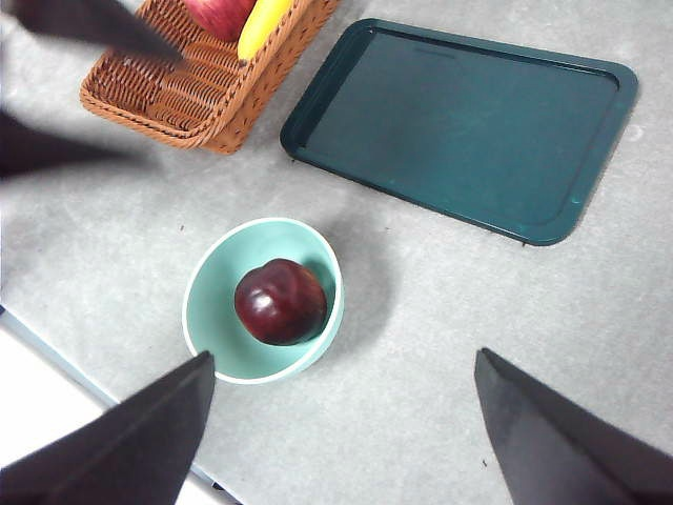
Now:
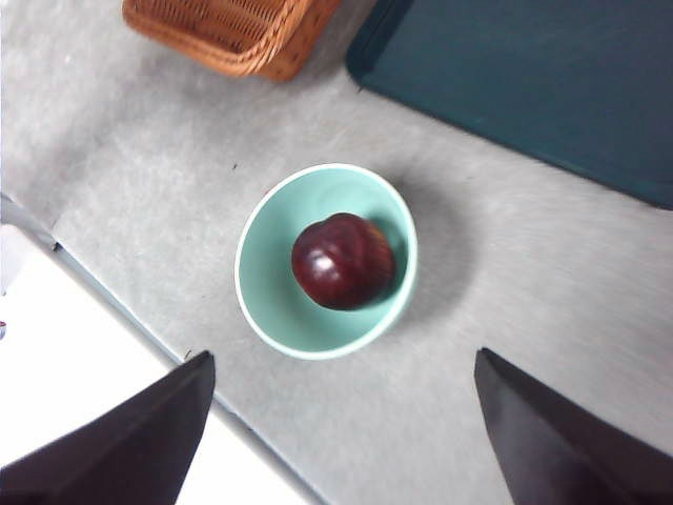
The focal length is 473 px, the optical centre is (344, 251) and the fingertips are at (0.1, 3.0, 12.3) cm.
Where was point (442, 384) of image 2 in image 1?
[369, 404]
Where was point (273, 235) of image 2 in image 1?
[218, 282]
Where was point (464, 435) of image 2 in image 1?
[390, 447]
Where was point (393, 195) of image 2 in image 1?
[323, 242]
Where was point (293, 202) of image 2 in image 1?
[236, 252]
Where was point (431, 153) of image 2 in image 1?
[355, 209]
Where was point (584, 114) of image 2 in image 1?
[472, 175]
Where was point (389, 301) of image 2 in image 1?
[322, 334]
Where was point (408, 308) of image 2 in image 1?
[339, 341]
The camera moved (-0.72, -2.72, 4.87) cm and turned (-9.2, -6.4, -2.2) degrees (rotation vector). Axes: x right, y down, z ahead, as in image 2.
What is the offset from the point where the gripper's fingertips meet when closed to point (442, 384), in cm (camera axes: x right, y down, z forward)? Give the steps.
Same point in image 1: (369, 404)
Lens distortion: small
With the camera's turn undone = (369, 404) rotated by (9.2, 6.4, 2.2) degrees = (416, 327)
Disparity in y = 327 - 384 = -57 px
Pixels from centre = 327 - 251 = 76 px
Depth = (focal length * move down - pixels from centre * move ahead) / disparity = (473 * (-2.72) - 76 * 4.87) / (-57) = (-1286.56 - 370.12) / (-57) = -1656.68 / (-57) = 29.1 cm
Right of the camera = (x - centre x) * depth / focal length = (442 - 344) * 29.1 / 473 = 6.0 cm
Down from the camera = (y - centre y) * depth / focal length = (384 - 251) * 29.1 / 473 = 8.2 cm
Offset = (right, down, depth) - fingertips = (6.0, 8.2, 29.1) - (0.1, 3.0, 12.3) = (5.9, 5.2, 16.8) cm
Would the fingertips close on that exact spot? no
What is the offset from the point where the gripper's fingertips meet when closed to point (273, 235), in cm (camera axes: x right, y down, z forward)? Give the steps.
Same point in image 1: (218, 282)
Lens distortion: small
With the camera's turn undone = (218, 282) rotated by (9.2, 6.4, 2.2) degrees = (273, 202)
Disparity in y = 202 - 235 = -33 px
Pixels from centre = 202 - 251 = -49 px
Depth = (focal length * move down - pixels from centre * move ahead) / disparity = (473 * (-2.72) - (-49) * 4.87) / (-33) = (-1286.56 - (-238.63)) / (-33) = -1047.93 / (-33) = 31.8 cm
Right of the camera = (x - centre x) * depth / focal length = (273 - 344) * 31.8 / 473 = -4.8 cm
Down from the camera = (y - centre y) * depth / focal length = (235 - 251) * 31.8 / 473 = -1.1 cm
Offset = (right, down, depth) - fingertips = (-4.8, -1.1, 31.8) - (0.1, 3.0, 12.3) = (-4.9, -4.1, 19.5) cm
Would the fingertips close on that exact spot? no
